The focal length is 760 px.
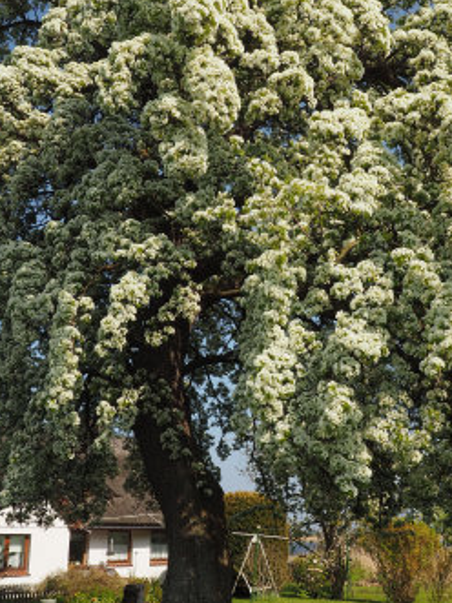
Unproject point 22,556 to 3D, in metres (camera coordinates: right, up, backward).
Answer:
(-10.04, -12.67, -39.12)

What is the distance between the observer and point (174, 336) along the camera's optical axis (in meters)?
14.5

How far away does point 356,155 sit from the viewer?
1234 centimetres

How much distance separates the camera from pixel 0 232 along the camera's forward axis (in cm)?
1417

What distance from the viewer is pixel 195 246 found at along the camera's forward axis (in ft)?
44.0

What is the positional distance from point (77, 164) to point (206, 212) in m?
3.90

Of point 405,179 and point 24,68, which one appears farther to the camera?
point 24,68

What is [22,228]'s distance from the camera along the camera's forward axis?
14876 mm

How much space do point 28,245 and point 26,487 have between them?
405cm

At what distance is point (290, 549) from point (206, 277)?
28.2 metres

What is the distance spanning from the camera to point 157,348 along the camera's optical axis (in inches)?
566

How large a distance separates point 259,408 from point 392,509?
3.96 metres

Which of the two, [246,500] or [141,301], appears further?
[246,500]

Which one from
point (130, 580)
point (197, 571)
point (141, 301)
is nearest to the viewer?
point (141, 301)

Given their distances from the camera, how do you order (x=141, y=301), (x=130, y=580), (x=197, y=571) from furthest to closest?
(x=130, y=580) > (x=197, y=571) > (x=141, y=301)

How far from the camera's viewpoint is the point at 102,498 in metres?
17.6

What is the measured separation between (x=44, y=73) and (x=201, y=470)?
791cm

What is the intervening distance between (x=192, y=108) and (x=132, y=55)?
4.23 feet

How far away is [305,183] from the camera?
11.2m

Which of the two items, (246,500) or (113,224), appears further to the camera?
(246,500)

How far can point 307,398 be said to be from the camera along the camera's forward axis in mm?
10889

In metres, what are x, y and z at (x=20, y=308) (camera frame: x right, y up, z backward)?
(-3.12, -0.11, -11.96)

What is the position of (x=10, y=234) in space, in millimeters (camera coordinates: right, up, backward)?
(-3970, 1255, -14418)
